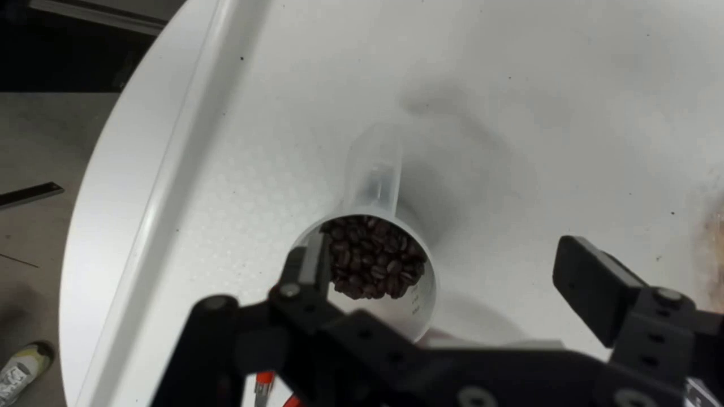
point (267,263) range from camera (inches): 12.3
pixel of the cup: (410,306)
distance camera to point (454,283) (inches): 11.8
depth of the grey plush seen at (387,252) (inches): not in view
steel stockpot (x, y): not in view
